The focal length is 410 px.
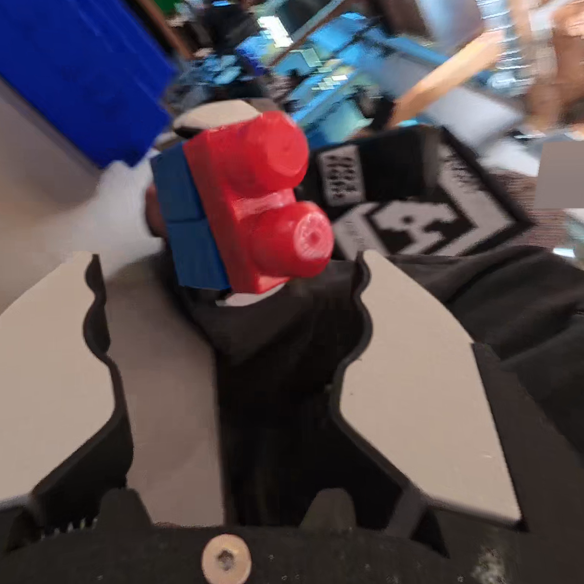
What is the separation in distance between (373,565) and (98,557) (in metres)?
0.033

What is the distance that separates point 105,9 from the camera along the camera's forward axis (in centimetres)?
47.2

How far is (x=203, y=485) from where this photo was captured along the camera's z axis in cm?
30.5

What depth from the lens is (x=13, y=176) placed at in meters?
0.289

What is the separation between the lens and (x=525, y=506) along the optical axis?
0.065 meters

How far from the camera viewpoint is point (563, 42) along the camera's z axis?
4085 mm

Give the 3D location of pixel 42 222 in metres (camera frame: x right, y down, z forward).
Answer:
(-0.200, -0.055, 0.291)

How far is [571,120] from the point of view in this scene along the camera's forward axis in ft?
14.644

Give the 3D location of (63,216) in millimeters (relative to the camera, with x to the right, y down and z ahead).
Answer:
(-199, -65, 319)

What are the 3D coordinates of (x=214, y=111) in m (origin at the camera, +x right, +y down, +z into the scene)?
(-0.038, -0.084, 0.182)

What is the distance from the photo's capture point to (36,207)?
29.5 centimetres

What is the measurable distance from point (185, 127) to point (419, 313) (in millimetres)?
125

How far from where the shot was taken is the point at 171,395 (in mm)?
326

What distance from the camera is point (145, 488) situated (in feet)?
0.828
